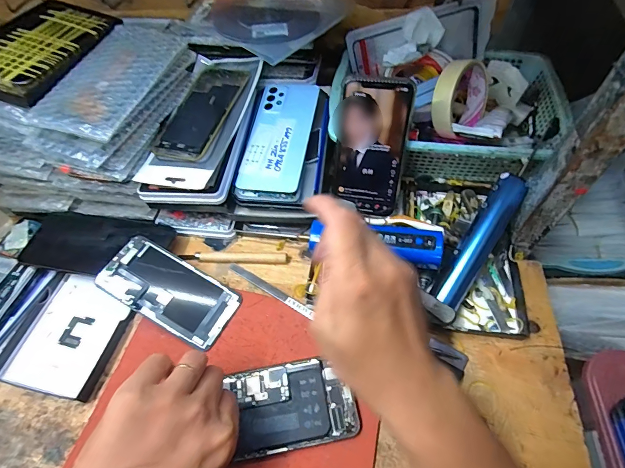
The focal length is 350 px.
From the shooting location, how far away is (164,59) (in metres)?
0.387

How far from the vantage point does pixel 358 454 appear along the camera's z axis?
0.293 metres

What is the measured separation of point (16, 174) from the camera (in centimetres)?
38.8

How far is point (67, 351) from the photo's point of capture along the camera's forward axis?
0.366m

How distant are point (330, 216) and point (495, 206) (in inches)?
8.21

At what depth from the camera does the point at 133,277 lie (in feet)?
1.218

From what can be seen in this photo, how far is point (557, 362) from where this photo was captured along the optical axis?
328mm

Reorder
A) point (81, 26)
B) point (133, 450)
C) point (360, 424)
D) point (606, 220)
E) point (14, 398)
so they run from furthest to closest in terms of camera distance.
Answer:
point (606, 220) > point (81, 26) > point (14, 398) > point (360, 424) > point (133, 450)

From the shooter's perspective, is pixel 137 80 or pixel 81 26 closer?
pixel 137 80

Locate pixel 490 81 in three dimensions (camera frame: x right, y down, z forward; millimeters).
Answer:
(224, -192, 446)

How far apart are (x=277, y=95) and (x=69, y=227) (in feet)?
1.032

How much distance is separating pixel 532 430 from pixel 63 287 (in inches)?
19.11

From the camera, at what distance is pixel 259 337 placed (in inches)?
14.03

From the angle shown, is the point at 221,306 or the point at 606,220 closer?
the point at 221,306

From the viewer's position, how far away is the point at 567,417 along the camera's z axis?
0.303 metres

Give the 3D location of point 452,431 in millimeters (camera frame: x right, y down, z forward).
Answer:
(86, 122, 218)

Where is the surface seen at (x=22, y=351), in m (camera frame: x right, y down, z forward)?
(-0.293, 0.118, 0.357)

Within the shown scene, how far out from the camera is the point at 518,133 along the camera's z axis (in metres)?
0.466

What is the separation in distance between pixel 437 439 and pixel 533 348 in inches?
6.99

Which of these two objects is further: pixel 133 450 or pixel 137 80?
pixel 137 80

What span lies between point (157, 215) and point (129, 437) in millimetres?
276

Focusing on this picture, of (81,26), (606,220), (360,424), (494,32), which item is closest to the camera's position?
(360,424)

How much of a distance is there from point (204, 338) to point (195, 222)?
5.66 inches
